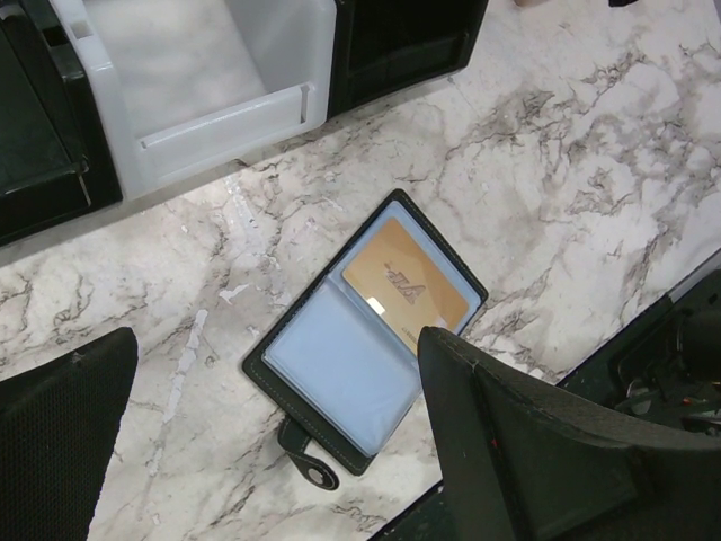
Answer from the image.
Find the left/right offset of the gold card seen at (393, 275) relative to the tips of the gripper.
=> That's 6.8 centimetres right.
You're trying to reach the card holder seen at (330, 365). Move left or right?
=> Right!
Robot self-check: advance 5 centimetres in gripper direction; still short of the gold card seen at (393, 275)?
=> Yes
